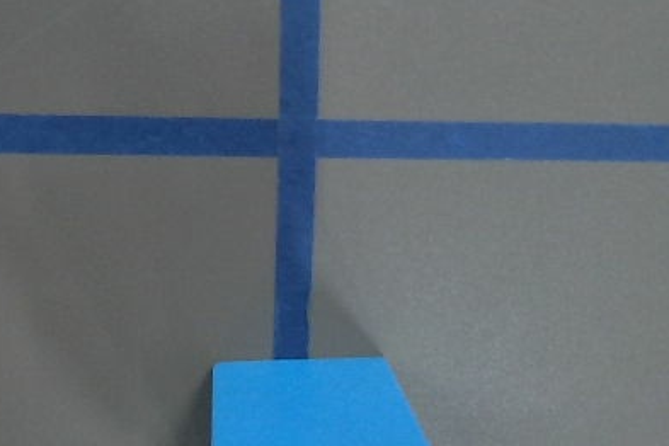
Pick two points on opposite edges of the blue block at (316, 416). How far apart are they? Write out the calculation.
Physical size: about 4.7 cm
Edge pixels: (213, 418), (413, 416)
Size in pixels = sqrt((413 - 213)^2 + (418 - 416)^2) = 200 px
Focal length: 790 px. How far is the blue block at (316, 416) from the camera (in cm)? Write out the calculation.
Depth = focal length * physical size / size in pixels = 790 * 4.7 / 200 = 18.6 cm
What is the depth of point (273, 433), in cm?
17.9
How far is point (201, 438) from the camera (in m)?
0.223
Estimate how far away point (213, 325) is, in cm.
21.5
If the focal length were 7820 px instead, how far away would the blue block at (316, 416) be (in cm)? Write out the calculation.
Depth = focal length * physical size / size in pixels = 7820 * 4.7 / 200 = 183.8 cm
